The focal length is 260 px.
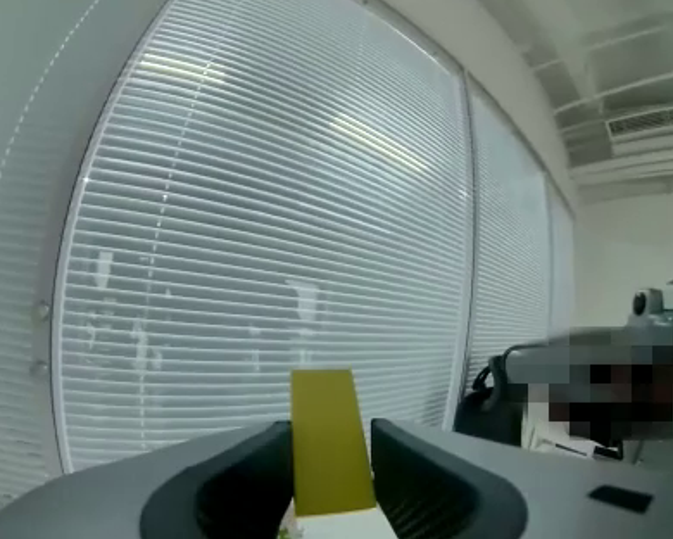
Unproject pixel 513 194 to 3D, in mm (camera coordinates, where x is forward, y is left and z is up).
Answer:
(1186, -903, 406)

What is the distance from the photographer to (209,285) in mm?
439

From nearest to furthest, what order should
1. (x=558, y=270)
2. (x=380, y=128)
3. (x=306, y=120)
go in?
1. (x=306, y=120)
2. (x=380, y=128)
3. (x=558, y=270)

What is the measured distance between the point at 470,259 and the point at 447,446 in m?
0.944

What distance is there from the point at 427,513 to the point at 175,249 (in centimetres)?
48.3

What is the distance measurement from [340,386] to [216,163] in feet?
1.609

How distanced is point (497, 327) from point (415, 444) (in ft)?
3.795

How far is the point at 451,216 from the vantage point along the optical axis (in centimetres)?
85.1

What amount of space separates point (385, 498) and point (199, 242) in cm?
46.5

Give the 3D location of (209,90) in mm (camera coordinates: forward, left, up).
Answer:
(458, 255, 374)

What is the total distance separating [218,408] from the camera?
41.9 cm

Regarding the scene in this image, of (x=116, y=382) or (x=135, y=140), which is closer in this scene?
(x=116, y=382)

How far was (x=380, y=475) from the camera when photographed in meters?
0.088

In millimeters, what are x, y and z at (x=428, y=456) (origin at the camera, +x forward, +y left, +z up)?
(68, -30, -59)

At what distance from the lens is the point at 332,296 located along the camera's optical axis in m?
0.575

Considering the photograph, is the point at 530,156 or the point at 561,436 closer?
the point at 561,436

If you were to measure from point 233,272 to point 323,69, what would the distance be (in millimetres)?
575

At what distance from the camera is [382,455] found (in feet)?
0.293

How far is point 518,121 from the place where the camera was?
1.396 metres

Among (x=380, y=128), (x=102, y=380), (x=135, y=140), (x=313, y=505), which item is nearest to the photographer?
(x=313, y=505)

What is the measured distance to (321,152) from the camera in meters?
0.590

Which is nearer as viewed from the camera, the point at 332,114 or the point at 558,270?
the point at 332,114

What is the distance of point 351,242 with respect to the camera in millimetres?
615
